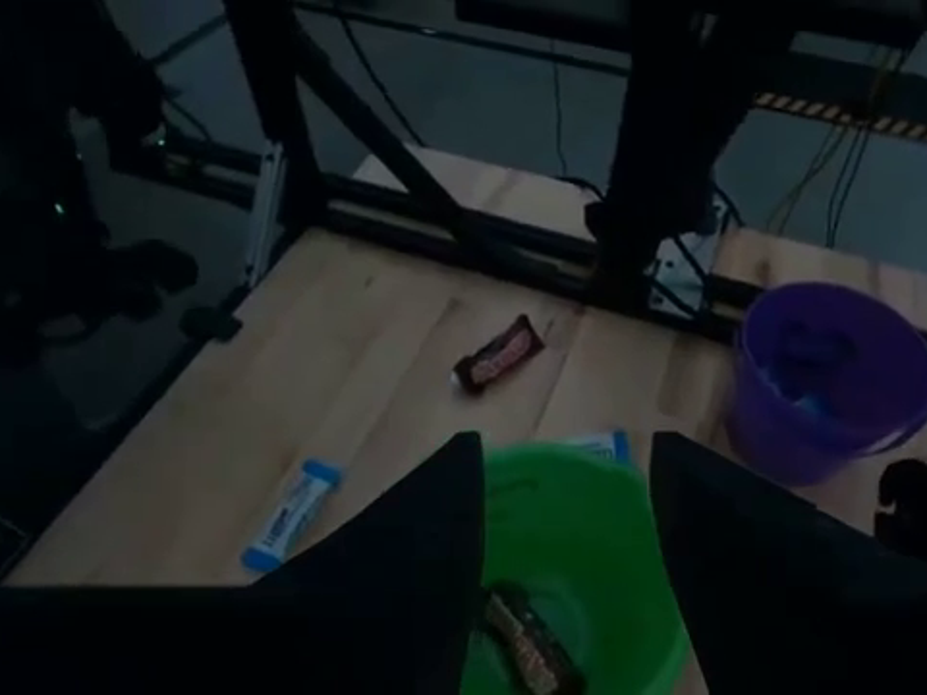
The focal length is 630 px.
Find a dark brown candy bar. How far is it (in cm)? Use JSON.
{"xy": [514, 346], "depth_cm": 59.1}
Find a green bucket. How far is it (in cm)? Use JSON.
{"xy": [570, 520], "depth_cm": 43.0}
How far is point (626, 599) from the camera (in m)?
0.41
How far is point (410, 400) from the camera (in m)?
0.58
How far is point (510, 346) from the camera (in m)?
0.59
